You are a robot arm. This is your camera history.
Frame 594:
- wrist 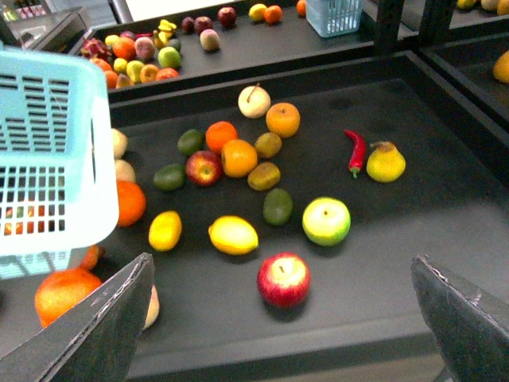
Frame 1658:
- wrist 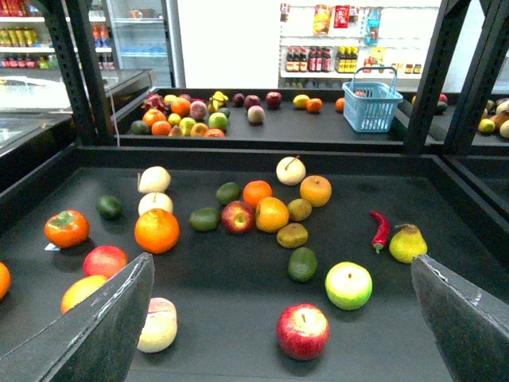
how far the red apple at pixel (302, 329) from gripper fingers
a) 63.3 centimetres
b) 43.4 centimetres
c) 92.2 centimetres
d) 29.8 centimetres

b

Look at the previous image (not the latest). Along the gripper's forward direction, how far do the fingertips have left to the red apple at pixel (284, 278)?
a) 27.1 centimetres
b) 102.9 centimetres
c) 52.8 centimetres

a

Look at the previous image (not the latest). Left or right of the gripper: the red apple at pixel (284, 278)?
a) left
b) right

b

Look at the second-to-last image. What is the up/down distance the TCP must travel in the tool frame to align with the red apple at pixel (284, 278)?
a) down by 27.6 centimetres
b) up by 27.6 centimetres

a

